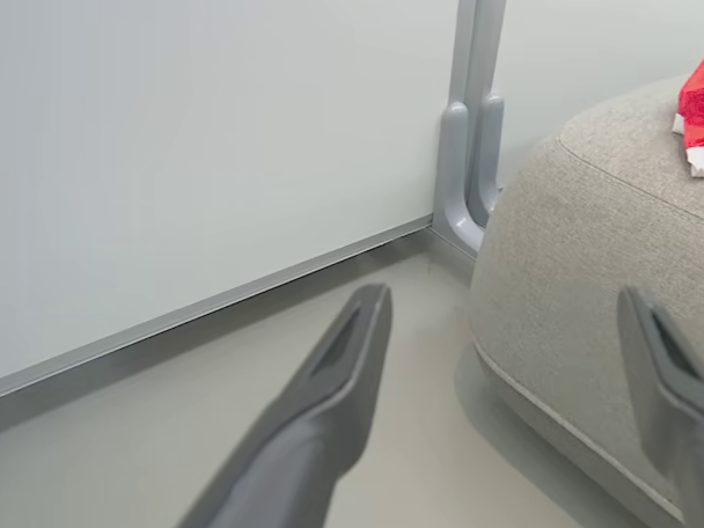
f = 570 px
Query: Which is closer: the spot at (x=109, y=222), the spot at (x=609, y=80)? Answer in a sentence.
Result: The closer one is the spot at (x=109, y=222).
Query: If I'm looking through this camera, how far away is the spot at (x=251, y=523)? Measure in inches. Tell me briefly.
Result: Roughly 2.6 inches.
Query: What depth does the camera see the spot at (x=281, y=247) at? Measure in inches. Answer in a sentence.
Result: The spot at (x=281, y=247) sits about 26.1 inches away.
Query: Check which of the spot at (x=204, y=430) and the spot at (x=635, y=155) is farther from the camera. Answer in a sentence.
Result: The spot at (x=204, y=430) is further.
